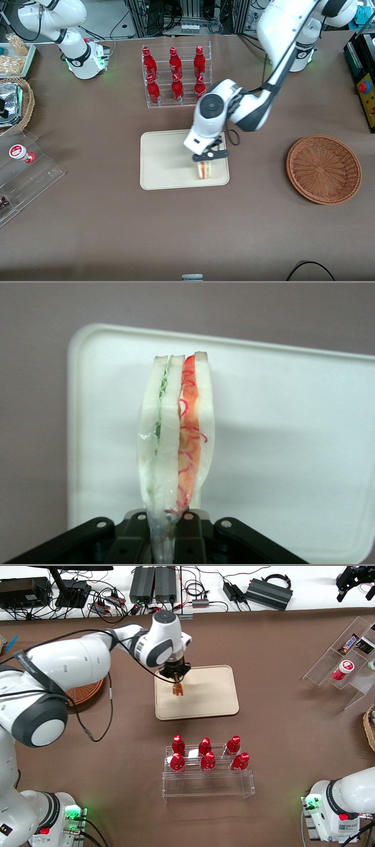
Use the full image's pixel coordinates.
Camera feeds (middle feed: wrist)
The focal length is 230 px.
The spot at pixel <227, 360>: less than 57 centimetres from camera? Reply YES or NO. YES
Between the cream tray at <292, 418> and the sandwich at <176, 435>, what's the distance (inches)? 7.2 inches
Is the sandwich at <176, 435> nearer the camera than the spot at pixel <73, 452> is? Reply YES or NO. YES
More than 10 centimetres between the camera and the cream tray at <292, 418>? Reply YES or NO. YES
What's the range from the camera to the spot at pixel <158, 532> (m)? 0.114 metres
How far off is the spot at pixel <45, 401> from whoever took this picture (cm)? 25.0 centimetres
